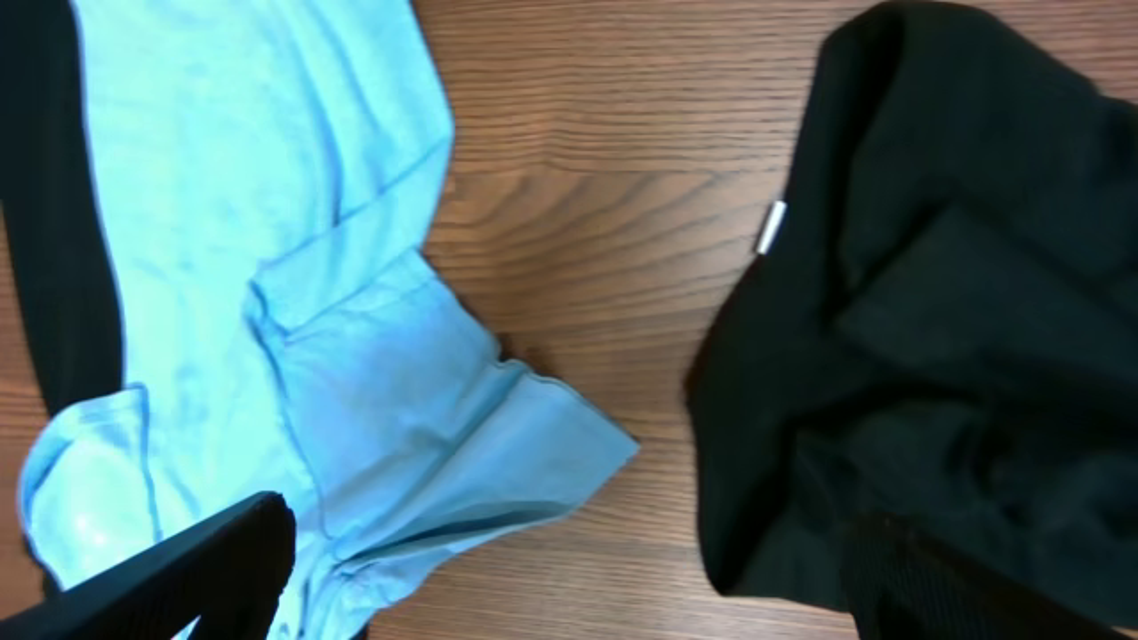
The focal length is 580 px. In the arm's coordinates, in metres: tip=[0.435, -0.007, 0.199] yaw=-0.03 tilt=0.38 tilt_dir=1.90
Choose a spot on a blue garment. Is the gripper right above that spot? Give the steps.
Blue garment: pixel (322, 390)
Going straight down, the gripper lands at: (624, 346)
Error right in the picture ≈ -0.157 m
Error up in the picture ≈ -0.026 m
Picture right, in the arm's axes = (cos(yaw), sin(yaw)) = (cos(-0.03), sin(-0.03)) = (1.000, -0.030)
Picture up, in the arm's axes = (-sin(yaw), cos(yaw)) = (0.030, 1.000)
Move = error right × picture right + error up × picture up = -0.157 × (1.000, -0.030) + (-0.026) × (0.030, 1.000) = (-0.158, -0.021) m
Goal = tip + move = (0.435, -0.007) + (-0.158, -0.021) = (0.277, -0.028) m
Distance to move = √((-0.158)² + (-0.021)²) = 0.159 m
Lined up (within 0.02 m)? 0.159 ≥ 0.02, so no
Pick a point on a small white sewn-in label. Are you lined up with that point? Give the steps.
Small white sewn-in label: pixel (772, 221)
Going straight down, the gripper lands at: (624, 346)
Error right in the picture ≈ 0.069 m
Error up in the picture ≈ 0.064 m
Picture right, in the arm's axes = (cos(yaw), sin(yaw)) = (cos(-0.03), sin(-0.03)) = (1.000, -0.030)
Picture up, in the arm's axes = (-sin(yaw), cos(yaw)) = (0.030, 1.000)
Move = error right × picture right + error up × picture up = 0.069 × (1.000, -0.030) + 0.064 × (0.030, 1.000) = (0.071, 0.062) m
Goal = tip + move = (0.435, -0.007) + (0.071, 0.062) = (0.506, 0.055) m
Distance to move = √(0.071² + 0.062²) = 0.094 m
Lined up (within 0.02 m)? 0.094 ≥ 0.02, so no
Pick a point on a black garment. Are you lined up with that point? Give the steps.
Black garment: pixel (914, 381)
Going straight down, the gripper lands at: (624, 346)
Error right in the picture ≈ 0.136 m
Error up in the picture ≈ -0.010 m
Picture right, in the arm's axes = (cos(yaw), sin(yaw)) = (cos(-0.03), sin(-0.03)) = (1.000, -0.030)
Picture up, in the arm's axes = (-sin(yaw), cos(yaw)) = (0.030, 1.000)
Move = error right × picture right + error up × picture up = 0.136 × (1.000, -0.030) + (-0.010) × (0.030, 1.000) = (0.136, -0.014) m
Goal = tip + move = (0.435, -0.007) + (0.136, -0.014) = (0.571, -0.021) m
Distance to move = √(0.136² + (-0.014)²) = 0.137 m
Lined up (within 0.02 m)? 0.137 ≥ 0.02, so no
